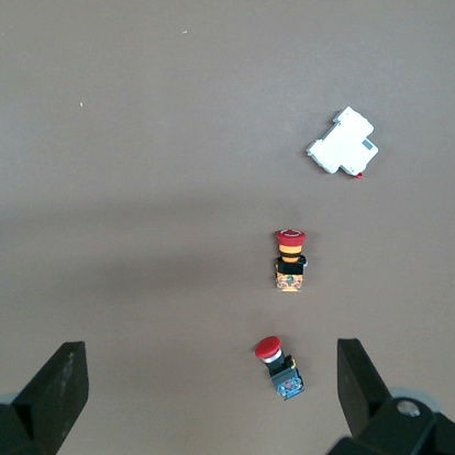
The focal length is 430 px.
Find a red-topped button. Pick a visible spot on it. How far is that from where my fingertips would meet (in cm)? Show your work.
Where the fingertips would meet: pixel (211, 347), depth ~ 16.4 cm
Red-topped button: pixel (270, 345), depth ~ 57.4 cm
Forward = object depth - fingertip depth = 57.4 - 16.4 = 41.0 cm
Right of the fingertips ~ 5.3 cm
Down from the fingertips ~ 14.7 cm
Straight-line distance = sqrt(forward**2 + right**2 + down**2) = sqrt(41.0**2 + 5.3**2 + 14.7**2) = 43.9 cm
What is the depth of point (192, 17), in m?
0.55
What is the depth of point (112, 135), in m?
0.57
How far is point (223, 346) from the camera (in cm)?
59.4
